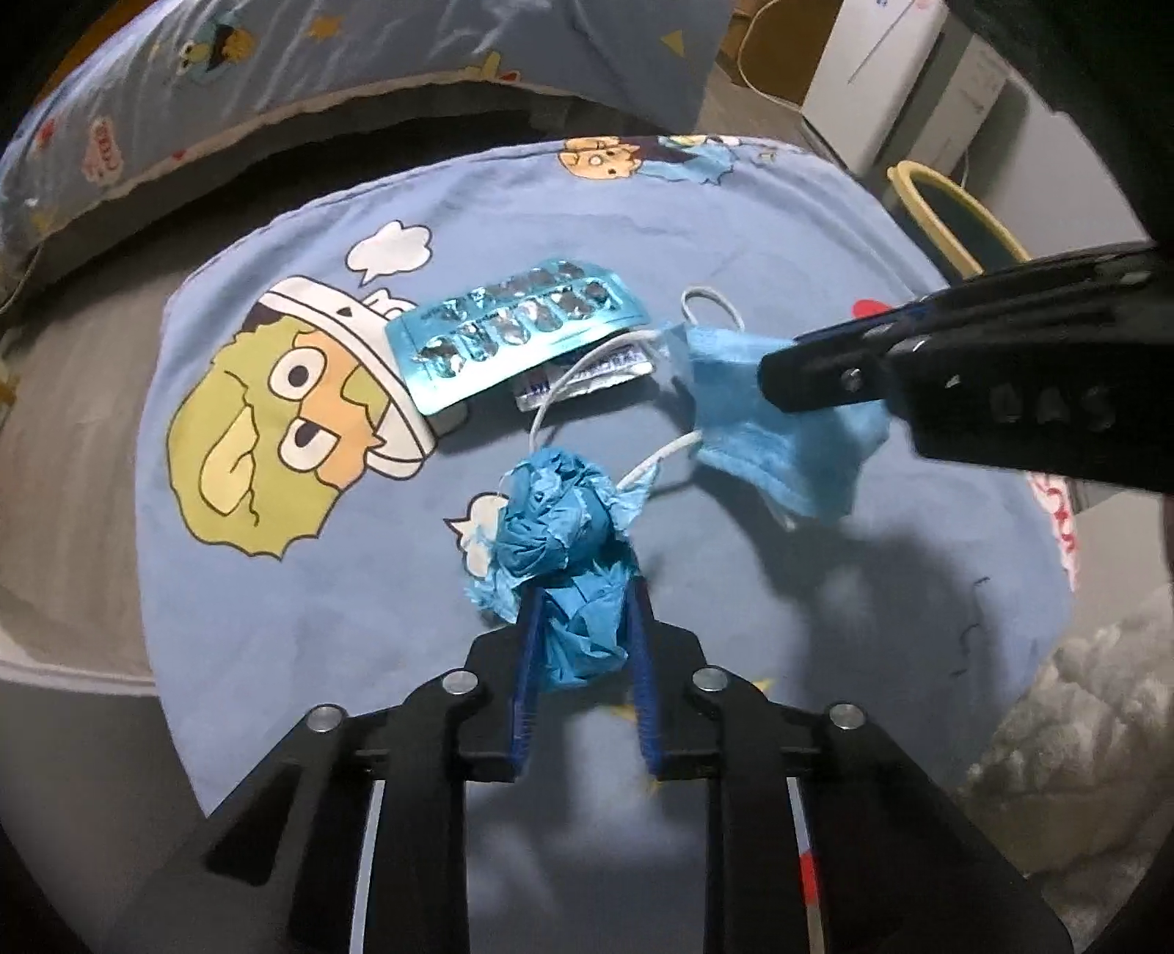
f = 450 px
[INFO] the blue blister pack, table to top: 16mm
